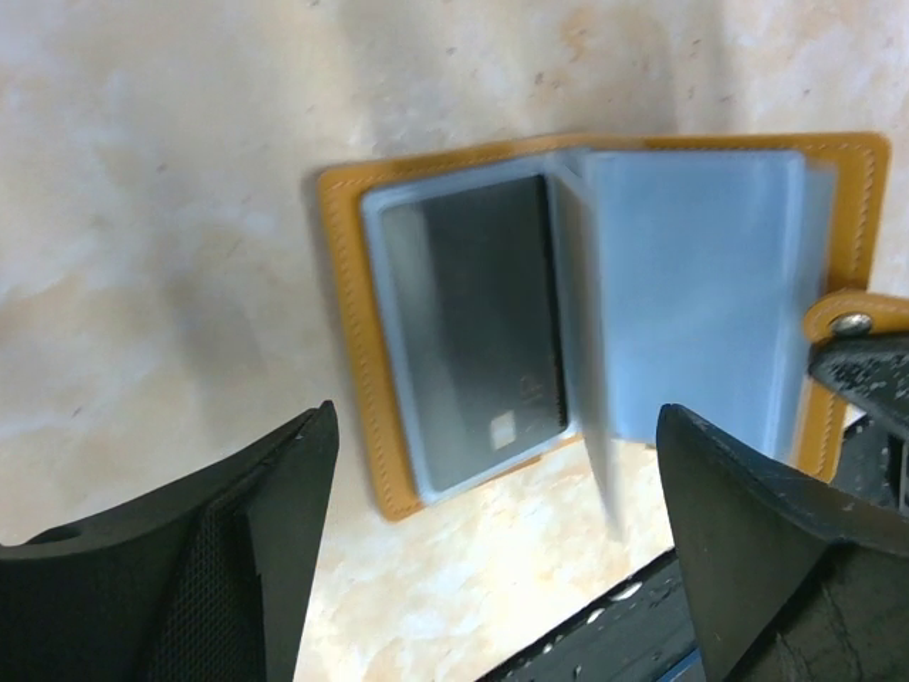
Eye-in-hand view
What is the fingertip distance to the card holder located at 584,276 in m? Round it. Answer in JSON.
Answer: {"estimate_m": 0.06}
